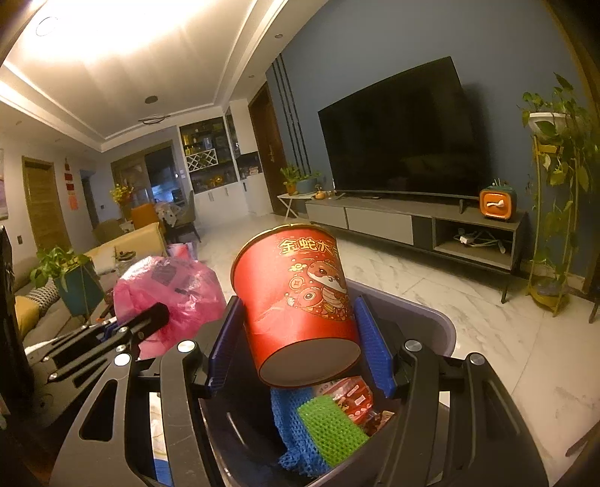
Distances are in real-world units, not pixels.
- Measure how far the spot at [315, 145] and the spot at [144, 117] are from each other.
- approx 3.49 m
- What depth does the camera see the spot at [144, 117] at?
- Around 3.23 m.
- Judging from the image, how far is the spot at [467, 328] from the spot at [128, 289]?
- Straight line: 1.11 m.
